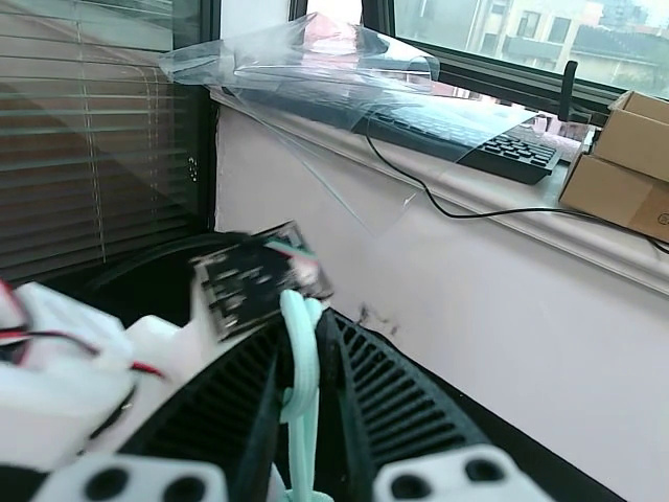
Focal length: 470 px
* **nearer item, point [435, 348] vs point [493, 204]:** Point [493, 204].
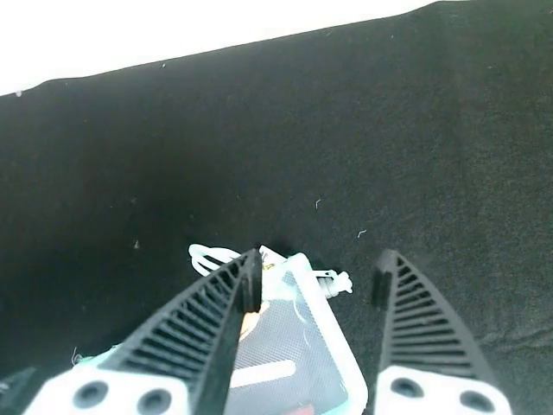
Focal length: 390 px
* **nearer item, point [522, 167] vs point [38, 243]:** Point [522, 167].
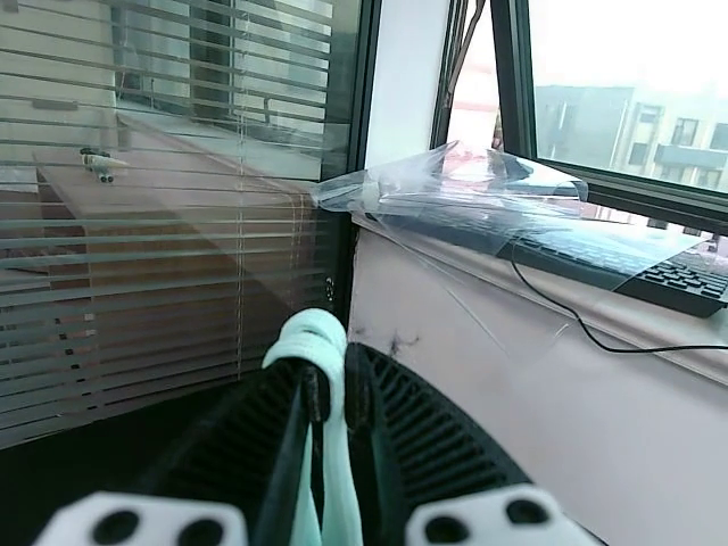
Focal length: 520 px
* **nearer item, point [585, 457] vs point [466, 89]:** Point [585, 457].
